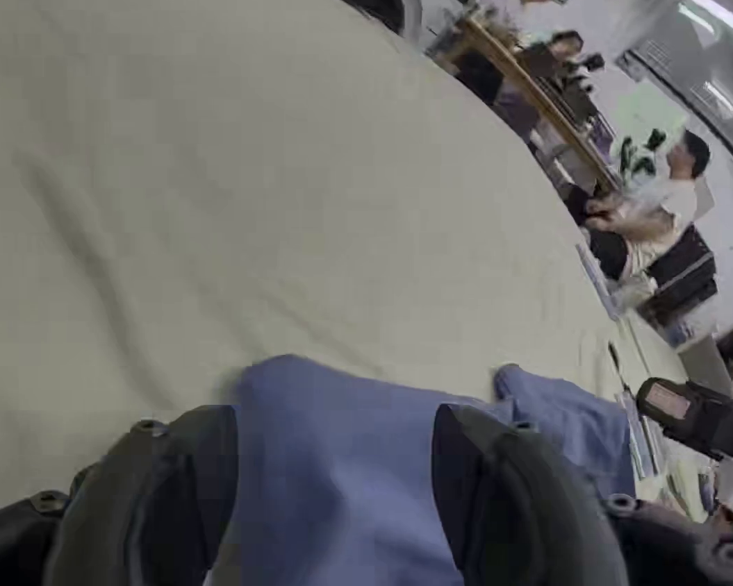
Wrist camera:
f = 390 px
Relative to the camera, the surface at column 432, row 371 sits at a depth of 26.7 centimeters.
The Euclidean distance from the surface at column 610, row 380 to the surface at column 515, row 169 measures 51.5 centimeters.
The distance from the camera to the surface at column 610, row 380 is 56.6 centimeters.
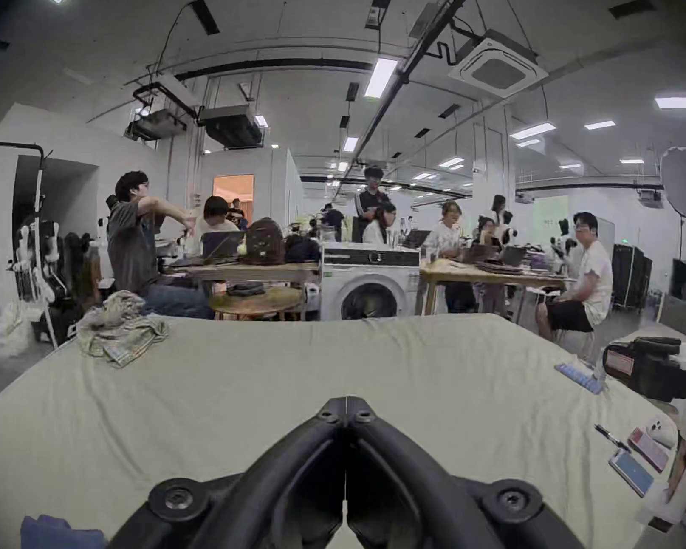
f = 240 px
Relative to the camera, the surface at column 506, row 183 sits at a depth of 545.9 centimeters.
The Euclidean distance from the surface at column 173, row 176 to the surface at column 506, row 183 measures 867.2 centimeters.
The distance from the camera to the surface at column 478, row 188 is 586.8 centimeters.
